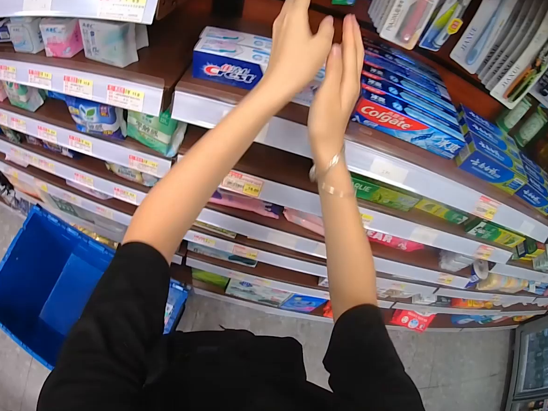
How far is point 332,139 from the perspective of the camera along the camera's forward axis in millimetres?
297

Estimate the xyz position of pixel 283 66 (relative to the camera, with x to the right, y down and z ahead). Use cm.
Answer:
(1.2, -13.3, 25.5)

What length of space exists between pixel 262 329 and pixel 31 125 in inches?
54.72

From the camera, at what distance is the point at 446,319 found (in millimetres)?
1402

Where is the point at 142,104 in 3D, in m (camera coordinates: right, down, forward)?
(-0.185, -0.142, 0.361)

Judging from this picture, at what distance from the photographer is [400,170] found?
40.5 centimetres

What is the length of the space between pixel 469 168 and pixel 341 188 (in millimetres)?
278

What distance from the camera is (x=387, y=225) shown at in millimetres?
542

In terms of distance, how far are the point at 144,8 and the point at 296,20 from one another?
0.539 ft

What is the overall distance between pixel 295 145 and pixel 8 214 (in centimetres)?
195.7

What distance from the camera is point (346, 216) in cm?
35.2

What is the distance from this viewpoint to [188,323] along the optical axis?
1301 mm

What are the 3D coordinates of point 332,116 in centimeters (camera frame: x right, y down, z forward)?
(6.1, -8.9, 27.9)

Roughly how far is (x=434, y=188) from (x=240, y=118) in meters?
0.336

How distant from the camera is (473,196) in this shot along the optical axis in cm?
42.3

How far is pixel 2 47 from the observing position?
1.091 ft

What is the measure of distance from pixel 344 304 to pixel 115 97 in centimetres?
44.4

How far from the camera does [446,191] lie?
16.54 inches
